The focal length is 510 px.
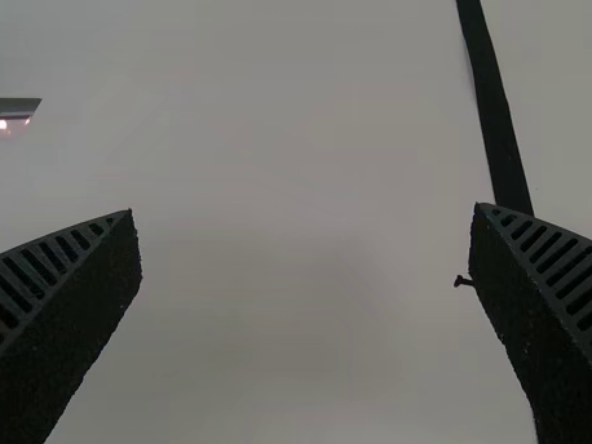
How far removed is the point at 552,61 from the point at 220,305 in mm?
356

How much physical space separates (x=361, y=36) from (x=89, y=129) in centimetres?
25.0

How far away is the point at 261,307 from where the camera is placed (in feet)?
1.003

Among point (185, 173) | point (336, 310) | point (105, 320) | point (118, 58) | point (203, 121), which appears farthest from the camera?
point (118, 58)

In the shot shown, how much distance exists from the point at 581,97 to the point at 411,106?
14.2cm

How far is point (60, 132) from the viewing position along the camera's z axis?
1.352ft

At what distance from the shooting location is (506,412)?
25.7 cm

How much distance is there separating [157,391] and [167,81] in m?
0.270

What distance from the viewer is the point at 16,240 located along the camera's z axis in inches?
13.79

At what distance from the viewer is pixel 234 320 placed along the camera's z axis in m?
0.302

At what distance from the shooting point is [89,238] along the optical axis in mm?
110

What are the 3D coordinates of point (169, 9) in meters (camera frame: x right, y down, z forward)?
(-0.124, -0.211, 0.514)

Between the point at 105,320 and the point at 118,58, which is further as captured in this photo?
the point at 118,58

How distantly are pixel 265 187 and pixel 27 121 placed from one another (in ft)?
0.687

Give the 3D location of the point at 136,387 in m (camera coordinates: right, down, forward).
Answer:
(-0.086, 0.090, 0.282)

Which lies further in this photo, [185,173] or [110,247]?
[185,173]

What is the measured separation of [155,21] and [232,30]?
0.257ft

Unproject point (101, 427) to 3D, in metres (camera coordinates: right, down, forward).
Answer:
(-0.101, 0.107, 0.270)

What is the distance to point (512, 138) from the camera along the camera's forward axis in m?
0.377

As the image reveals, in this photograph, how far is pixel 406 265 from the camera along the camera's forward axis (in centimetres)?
31.7

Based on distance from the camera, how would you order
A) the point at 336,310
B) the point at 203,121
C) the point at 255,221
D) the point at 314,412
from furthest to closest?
the point at 203,121 → the point at 255,221 → the point at 336,310 → the point at 314,412

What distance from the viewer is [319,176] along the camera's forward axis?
0.367m
